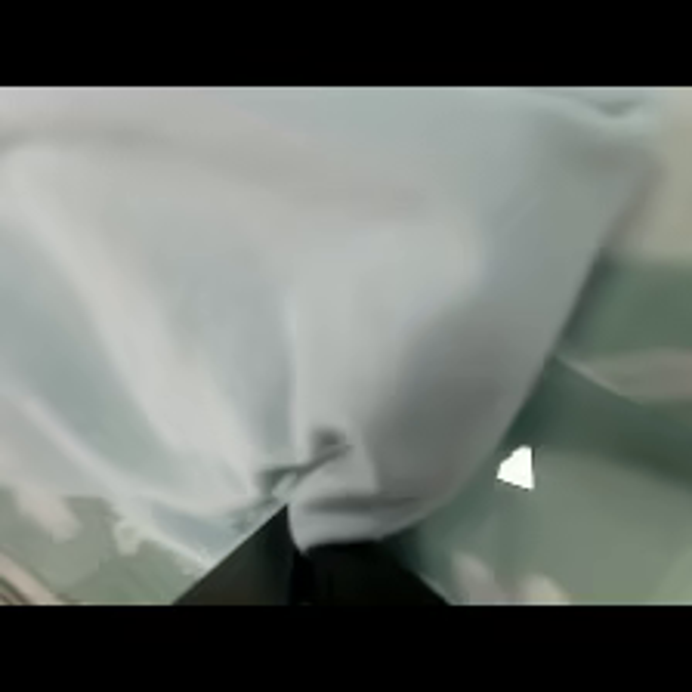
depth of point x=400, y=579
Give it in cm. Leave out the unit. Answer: 14.2
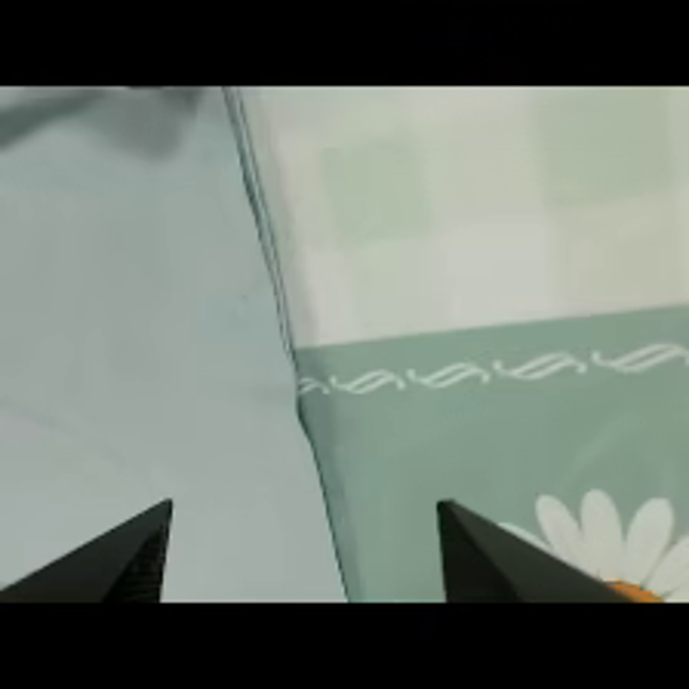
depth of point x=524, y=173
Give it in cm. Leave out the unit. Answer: 25.9
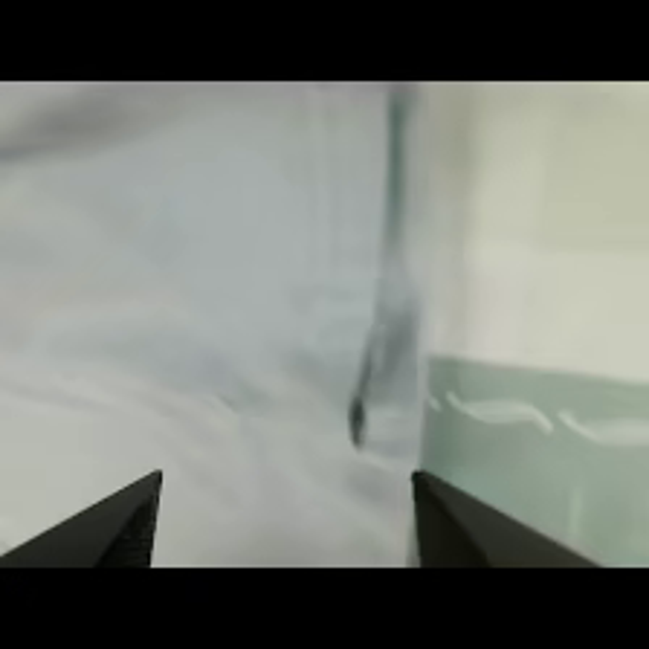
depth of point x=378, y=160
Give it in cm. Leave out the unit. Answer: 19.8
